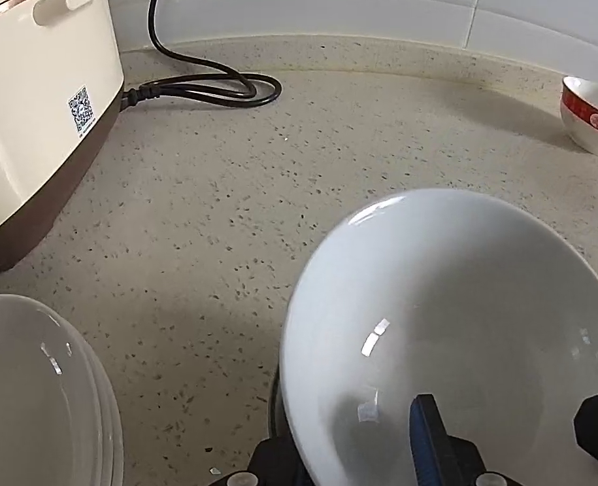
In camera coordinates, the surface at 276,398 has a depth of 0.17 metres.
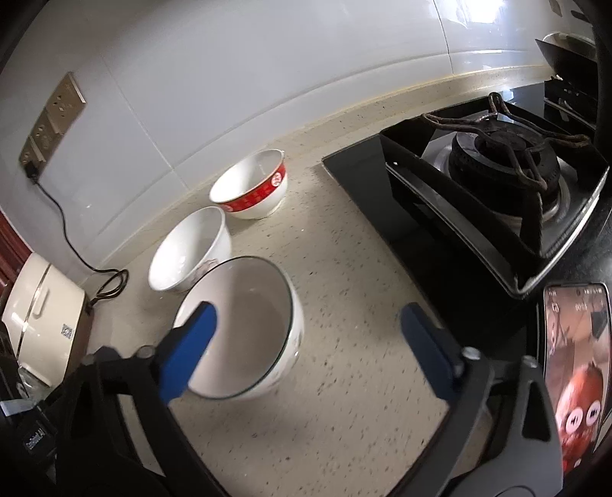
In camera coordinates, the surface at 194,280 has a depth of 0.20 metres.
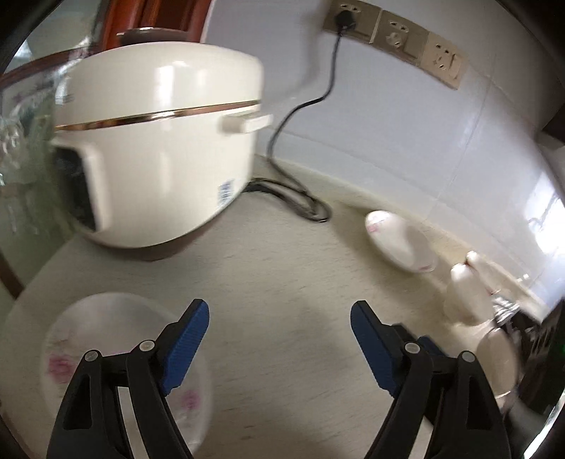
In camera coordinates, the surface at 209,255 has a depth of 0.25 metres.
